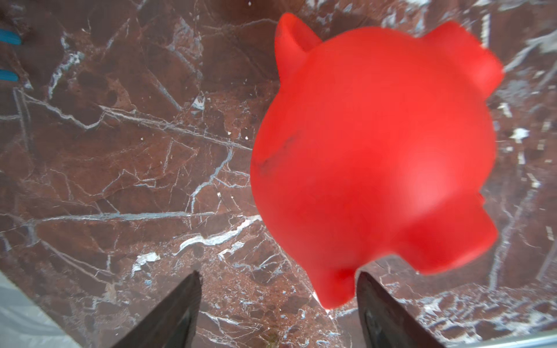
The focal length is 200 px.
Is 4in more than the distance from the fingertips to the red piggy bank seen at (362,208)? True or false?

True.

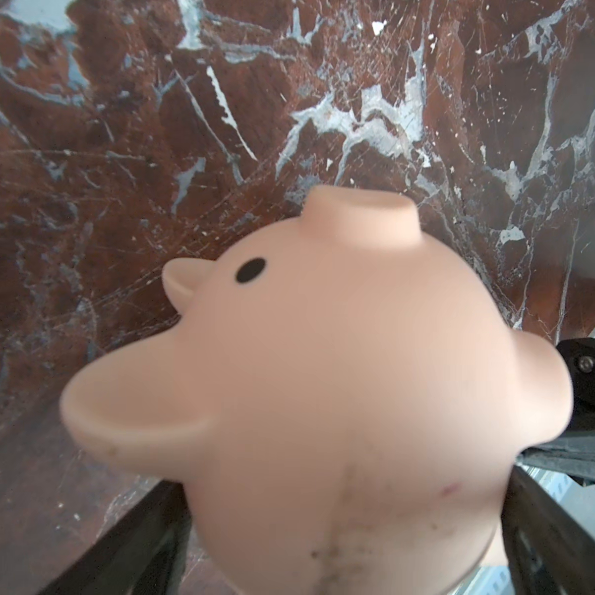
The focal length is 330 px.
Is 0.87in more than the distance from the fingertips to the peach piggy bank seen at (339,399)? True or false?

False.

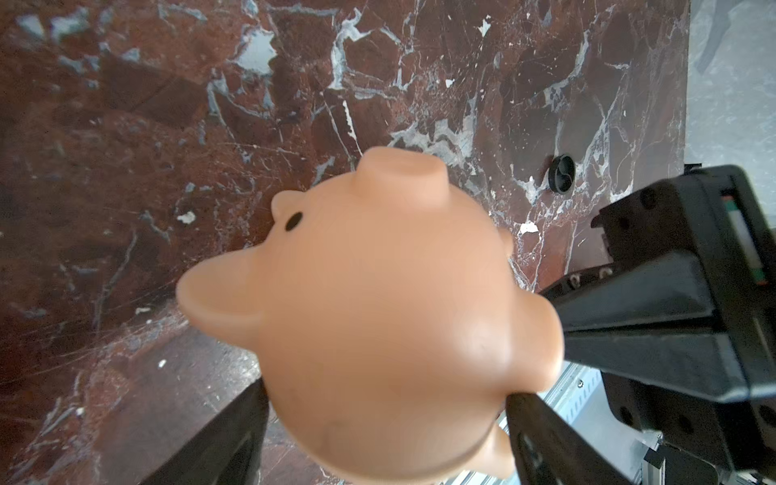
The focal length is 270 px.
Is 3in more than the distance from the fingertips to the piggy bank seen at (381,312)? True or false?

True.

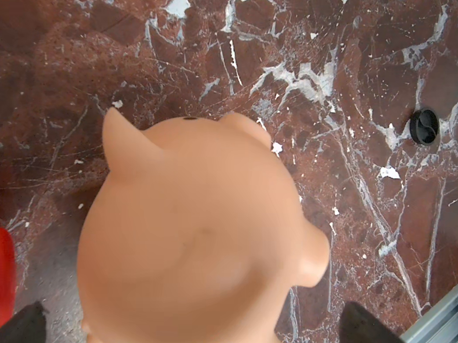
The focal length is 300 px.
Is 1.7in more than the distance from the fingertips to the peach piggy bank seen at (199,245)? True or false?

True.

